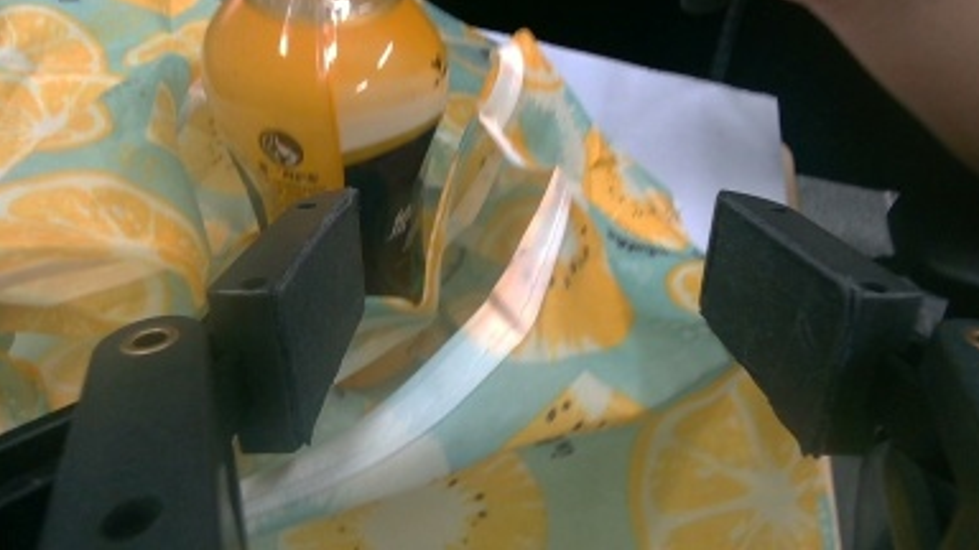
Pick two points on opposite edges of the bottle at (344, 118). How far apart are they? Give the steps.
Real size ≈ 5.2 cm
Opposite edges: (215, 118), (437, 118)
Size in pixels = 437 − 215 = 222 px
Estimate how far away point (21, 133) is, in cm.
15.8
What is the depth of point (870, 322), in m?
0.071
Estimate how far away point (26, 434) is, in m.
0.065
